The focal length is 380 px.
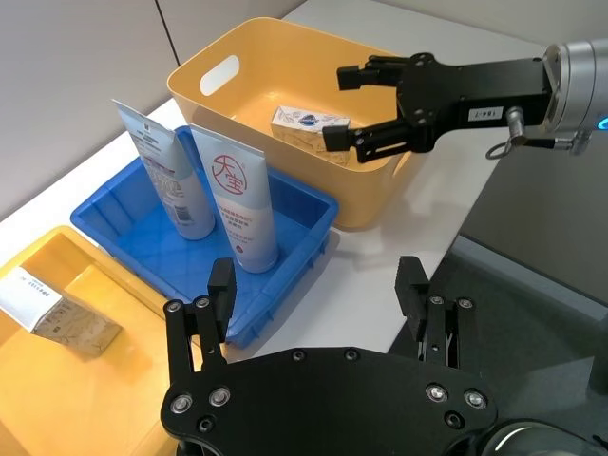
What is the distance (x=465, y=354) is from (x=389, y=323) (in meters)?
0.269

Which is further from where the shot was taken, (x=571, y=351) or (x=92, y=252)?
(x=571, y=351)

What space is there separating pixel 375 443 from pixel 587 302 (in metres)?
1.487

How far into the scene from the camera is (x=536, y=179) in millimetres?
946

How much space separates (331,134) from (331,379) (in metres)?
0.199

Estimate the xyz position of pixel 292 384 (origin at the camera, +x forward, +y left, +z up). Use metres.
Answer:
(0.108, 0.003, -0.045)

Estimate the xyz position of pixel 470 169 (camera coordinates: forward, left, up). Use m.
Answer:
(0.507, -0.228, 0.081)

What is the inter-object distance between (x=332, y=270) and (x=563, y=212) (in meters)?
0.857

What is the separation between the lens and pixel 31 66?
1.386 feet

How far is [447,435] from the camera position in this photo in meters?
0.094

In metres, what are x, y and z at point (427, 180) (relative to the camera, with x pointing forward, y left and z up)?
(0.500, -0.166, 0.065)

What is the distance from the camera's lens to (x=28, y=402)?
35.9 centimetres

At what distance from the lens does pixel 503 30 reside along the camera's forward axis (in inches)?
27.88

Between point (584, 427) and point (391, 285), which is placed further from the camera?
point (584, 427)

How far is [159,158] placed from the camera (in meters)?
0.338

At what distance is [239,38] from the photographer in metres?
0.485

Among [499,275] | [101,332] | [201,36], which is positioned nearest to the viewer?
[101,332]

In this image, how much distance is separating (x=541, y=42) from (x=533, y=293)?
0.862 metres

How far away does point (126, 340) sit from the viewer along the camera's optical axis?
1.275 ft

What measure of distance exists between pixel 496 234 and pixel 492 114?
3.447 ft

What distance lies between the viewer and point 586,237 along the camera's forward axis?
99.7 centimetres

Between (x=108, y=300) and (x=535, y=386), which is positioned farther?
(x=535, y=386)

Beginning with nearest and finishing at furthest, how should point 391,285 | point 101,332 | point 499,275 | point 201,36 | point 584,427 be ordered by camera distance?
point 101,332, point 391,285, point 201,36, point 584,427, point 499,275
